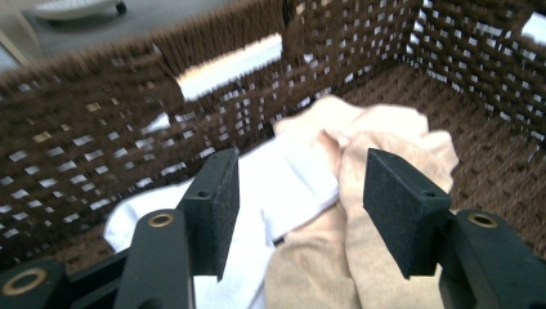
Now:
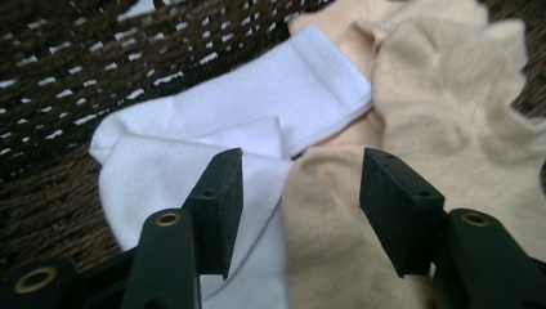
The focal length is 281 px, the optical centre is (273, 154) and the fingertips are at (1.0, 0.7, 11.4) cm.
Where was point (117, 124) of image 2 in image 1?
[129, 211]
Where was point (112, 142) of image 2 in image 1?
[125, 229]
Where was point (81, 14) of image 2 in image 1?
[115, 132]
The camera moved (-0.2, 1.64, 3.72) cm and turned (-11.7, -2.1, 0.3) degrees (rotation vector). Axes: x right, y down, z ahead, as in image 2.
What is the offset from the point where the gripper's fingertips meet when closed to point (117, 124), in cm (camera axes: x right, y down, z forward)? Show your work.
Match in image 1: (129, 211)
Lens distortion: small
Without the rotation = (129, 211) rotated by (11.7, 2.1, -0.3) degrees = (145, 153)
Parallax in y = 153 - 124 = 29 px
Pixels from centre = 153 - 154 = -1 px
Depth = (focal length · move down - pixels from centre · move ahead) / parallax = (281 · 1.64 - (-1) · 3.72) / 29 = (460.84 - (-3.72)) / 29 = 464.56 / 29 = 16.0 cm
Right of the camera = (x - centre x) · depth / focal length = (117 - 273) · 16.0 / 281 = -8.9 cm
Down from the camera = (y - centre y) · depth / focal length = (124 - 154) · 16.0 / 281 = -1.7 cm
Offset = (right, down, depth) - fingertips = (-8.9, -1.7, 16.0) - (1.0, 0.7, 11.4) = (-9.9, -2.4, 4.6) cm
Would closing now pinch that exact spot? no
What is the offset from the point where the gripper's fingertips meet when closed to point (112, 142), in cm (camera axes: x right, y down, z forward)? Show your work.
Match in image 1: (125, 229)
Lens distortion: small
Without the rotation = (125, 229) rotated by (11.7, 2.1, -0.3) degrees = (143, 170)
Parallax in x = 143 - 112 = 31 px
Pixels from centre = 143 - 273 = -130 px
Depth = (focal length · move right - pixels from centre · move ahead) / parallax = (281 · (-0.2) - (-130) · 3.72) / 31 = (-56.2 - (-483.6)) / 31 = 427.4 / 31 = 13.8 cm
Right of the camera = (x - centre x) · depth / focal length = (112 - 273) · 13.8 / 281 = -7.9 cm
Down from the camera = (y - centre y) · depth / focal length = (142 - 154) · 13.8 / 281 = -0.6 cm
Offset = (right, down, depth) - fingertips = (-7.9, -0.6, 13.8) - (1.0, 0.7, 11.4) = (-8.9, -1.3, 2.4) cm
Would closing now pinch that exact spot? no
